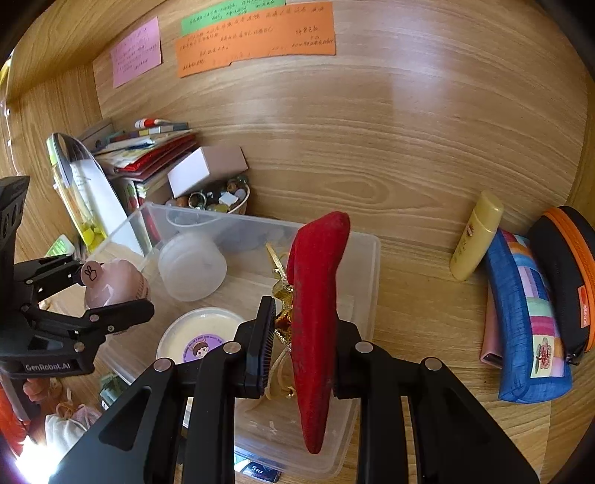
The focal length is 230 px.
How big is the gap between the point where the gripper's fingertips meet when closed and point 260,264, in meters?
0.11

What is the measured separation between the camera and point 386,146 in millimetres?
208

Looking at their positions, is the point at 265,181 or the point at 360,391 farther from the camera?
the point at 265,181

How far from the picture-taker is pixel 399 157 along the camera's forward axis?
0.21 meters

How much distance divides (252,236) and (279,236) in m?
0.03

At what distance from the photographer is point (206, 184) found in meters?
0.24

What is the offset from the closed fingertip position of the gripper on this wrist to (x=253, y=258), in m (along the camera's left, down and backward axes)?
(0.040, -0.026, -0.095)

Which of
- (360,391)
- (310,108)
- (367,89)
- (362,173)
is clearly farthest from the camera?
(362,173)

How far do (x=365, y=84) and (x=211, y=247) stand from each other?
0.21m

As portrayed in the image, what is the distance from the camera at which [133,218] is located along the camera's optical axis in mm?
212

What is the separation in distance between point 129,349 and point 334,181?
293mm

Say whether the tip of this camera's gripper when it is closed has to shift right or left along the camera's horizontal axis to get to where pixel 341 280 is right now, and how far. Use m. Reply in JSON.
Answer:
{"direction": "right", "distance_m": 0.043}

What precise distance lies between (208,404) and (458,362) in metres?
0.21

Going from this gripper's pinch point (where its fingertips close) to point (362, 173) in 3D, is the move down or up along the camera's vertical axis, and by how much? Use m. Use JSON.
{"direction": "up", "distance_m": 0.119}

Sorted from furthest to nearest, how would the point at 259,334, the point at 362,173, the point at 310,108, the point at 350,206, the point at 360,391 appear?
the point at 350,206
the point at 362,173
the point at 310,108
the point at 259,334
the point at 360,391

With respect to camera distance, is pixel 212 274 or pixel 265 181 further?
pixel 265 181

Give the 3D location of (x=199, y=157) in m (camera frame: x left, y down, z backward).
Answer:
(0.098, -0.095, -0.213)

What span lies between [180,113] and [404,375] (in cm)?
36.4

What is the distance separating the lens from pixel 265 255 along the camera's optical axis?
21.5 cm

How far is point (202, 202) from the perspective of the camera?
248 mm

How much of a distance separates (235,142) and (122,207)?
0.17 meters

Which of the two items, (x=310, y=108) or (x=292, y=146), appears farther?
(x=292, y=146)

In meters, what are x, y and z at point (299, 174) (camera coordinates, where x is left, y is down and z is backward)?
(-0.008, -0.087, -0.266)

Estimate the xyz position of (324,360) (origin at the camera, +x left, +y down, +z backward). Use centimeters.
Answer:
(-0.9, 3.3, -6.2)

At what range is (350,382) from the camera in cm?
6.5

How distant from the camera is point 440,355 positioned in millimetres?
158

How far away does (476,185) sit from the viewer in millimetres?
186
